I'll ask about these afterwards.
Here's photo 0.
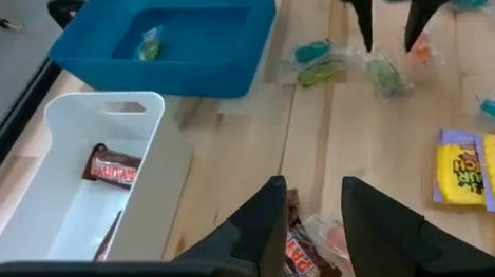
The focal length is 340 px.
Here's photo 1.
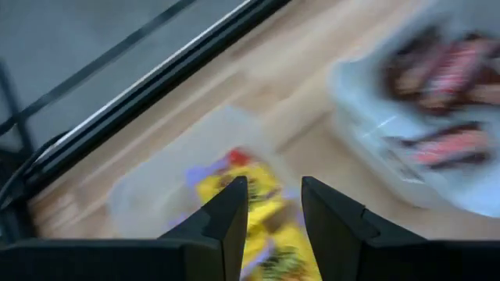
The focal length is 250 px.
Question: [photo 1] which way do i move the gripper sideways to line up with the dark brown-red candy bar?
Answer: right

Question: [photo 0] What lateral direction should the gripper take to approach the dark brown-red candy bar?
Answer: left

